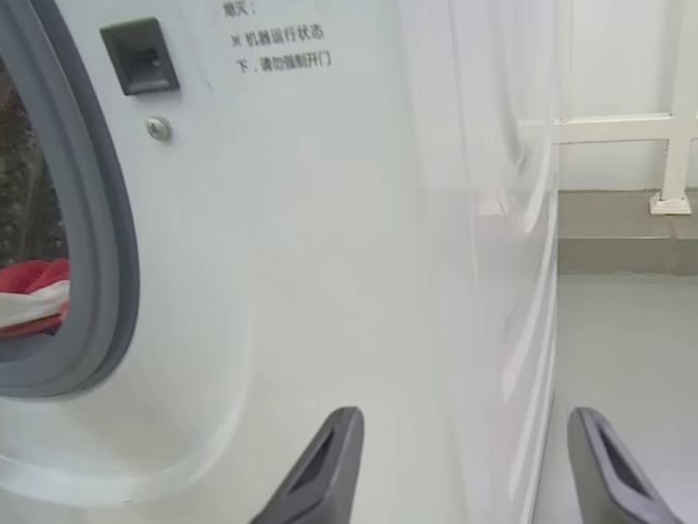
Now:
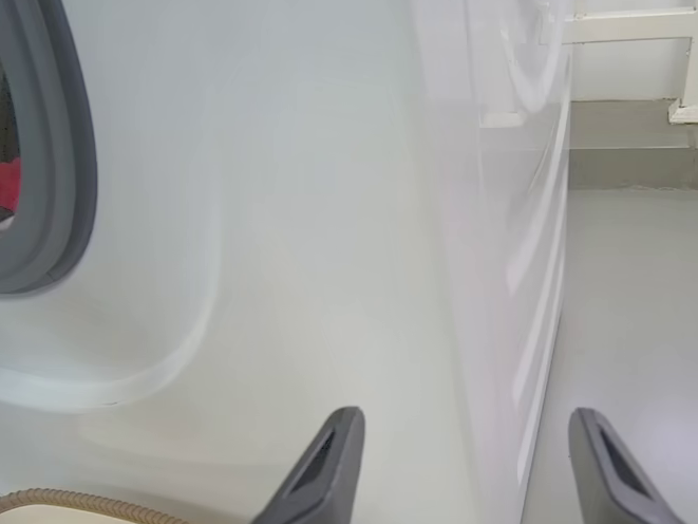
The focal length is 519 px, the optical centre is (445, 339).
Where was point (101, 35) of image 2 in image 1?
[164, 201]
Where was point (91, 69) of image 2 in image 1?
[151, 225]
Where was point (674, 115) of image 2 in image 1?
[654, 207]
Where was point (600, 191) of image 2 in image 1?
[588, 276]
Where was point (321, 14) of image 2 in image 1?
[357, 212]
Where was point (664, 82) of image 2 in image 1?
[645, 176]
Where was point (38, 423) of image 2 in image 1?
[53, 513]
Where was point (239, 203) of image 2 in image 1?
[274, 341]
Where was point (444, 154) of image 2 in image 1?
[451, 309]
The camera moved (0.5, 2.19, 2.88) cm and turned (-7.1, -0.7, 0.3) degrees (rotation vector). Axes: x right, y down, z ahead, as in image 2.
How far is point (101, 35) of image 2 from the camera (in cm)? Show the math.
Match in image 1: (164, 201)
Lens distortion: too large to triangulate
Depth: about 16.3 cm
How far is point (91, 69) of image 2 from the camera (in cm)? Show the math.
Match in image 1: (151, 225)
Lens distortion: too large to triangulate
Depth: about 17.3 cm
